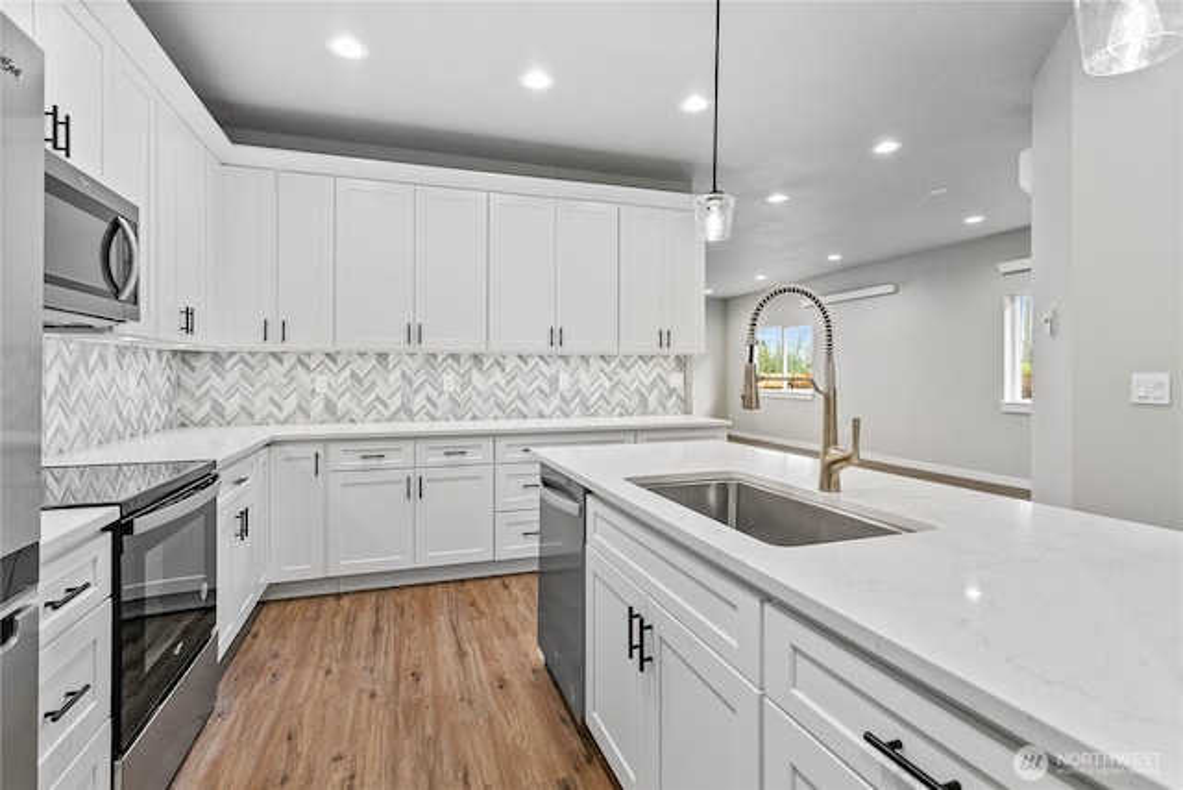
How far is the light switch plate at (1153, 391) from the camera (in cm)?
240.8
